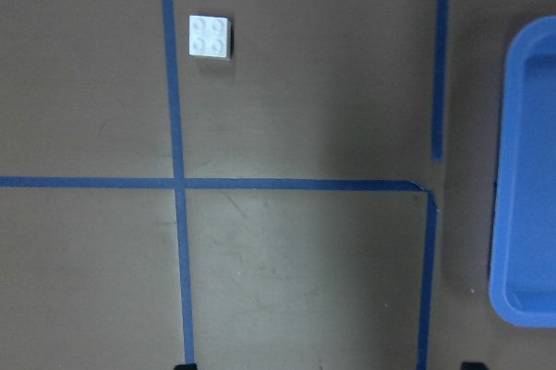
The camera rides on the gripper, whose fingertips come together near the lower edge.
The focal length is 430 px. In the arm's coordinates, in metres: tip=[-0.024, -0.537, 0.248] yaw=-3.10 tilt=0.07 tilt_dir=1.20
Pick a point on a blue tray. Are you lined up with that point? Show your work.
Blue tray: pixel (540, 264)
Going straight down, the gripper lands at: (319, 226)
Error right in the picture ≈ 0.214 m
Error up in the picture ≈ -0.041 m
Picture right, in the arm's axes = (cos(yaw), sin(yaw)) = (cos(-3.10), sin(-3.10)) = (-0.999, -0.042)
Picture up, in the arm's axes = (-sin(yaw), cos(yaw)) = (0.042, -0.999)
Move = error right * picture right + error up * picture up = 0.214 * (-0.999, -0.042) + (-0.041) * (0.042, -0.999) = (-0.216, 0.032) m
Target = tip + move = (-0.024, -0.537) + (-0.216, 0.032) = (-0.240, -0.505) m
Distance to move = sqrt((-0.216)^2 + 0.032^2) = 0.218 m
Lined up (within 0.02 m)? 0.218 >= 0.02, so no
